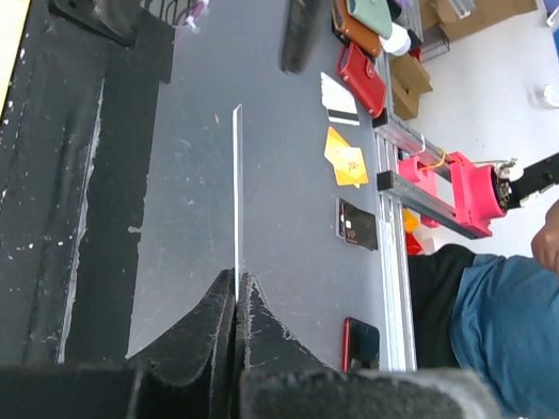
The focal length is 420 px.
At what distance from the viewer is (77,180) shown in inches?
11.91

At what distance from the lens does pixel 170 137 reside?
37.3 cm

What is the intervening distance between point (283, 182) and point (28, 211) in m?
0.273

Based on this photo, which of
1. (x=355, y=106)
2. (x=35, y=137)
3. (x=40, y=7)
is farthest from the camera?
(x=355, y=106)

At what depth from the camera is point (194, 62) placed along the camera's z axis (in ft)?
1.365

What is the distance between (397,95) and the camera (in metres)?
2.549

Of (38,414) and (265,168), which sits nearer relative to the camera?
(38,414)

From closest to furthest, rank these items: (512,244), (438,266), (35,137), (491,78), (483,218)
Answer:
(35,137)
(483,218)
(438,266)
(512,244)
(491,78)

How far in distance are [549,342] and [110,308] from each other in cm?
86.2

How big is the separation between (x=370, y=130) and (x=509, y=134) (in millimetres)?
2011

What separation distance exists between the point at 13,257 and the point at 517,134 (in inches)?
100.70

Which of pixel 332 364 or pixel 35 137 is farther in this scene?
pixel 332 364

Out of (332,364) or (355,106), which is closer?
(332,364)

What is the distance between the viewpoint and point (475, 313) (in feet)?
3.134

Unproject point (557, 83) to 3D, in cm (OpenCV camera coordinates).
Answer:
(148.5, -67.4, 226.5)

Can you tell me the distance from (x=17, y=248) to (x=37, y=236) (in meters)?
0.015

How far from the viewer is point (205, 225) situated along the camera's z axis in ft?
1.254

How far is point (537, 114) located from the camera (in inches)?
89.67

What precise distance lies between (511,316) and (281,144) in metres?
0.696

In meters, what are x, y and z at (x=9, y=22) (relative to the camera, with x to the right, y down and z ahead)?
(-0.197, -0.136, 0.292)

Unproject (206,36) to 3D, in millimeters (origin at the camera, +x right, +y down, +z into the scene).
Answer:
(-78, -183, 436)

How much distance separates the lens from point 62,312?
27.5cm

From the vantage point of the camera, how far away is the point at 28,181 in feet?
0.908
